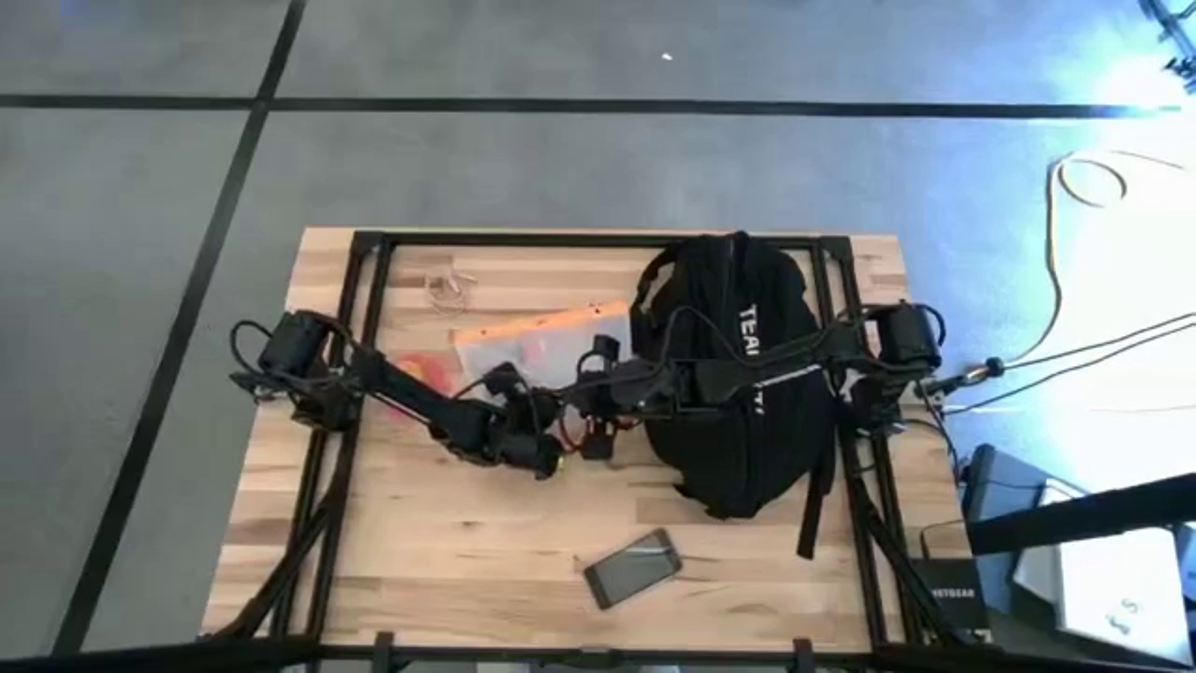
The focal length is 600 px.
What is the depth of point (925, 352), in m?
0.676
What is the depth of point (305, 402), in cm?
88.5
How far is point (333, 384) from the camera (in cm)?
69.8
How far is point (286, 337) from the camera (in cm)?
68.2
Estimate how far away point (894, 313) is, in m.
0.714
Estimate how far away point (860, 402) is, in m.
0.912
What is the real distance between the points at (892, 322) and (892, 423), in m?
0.282
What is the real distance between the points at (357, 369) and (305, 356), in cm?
6.1
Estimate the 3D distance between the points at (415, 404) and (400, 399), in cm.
2.4
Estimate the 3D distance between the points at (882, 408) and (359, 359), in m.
0.734
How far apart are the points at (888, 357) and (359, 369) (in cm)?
62.2
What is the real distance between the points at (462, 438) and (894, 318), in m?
0.565
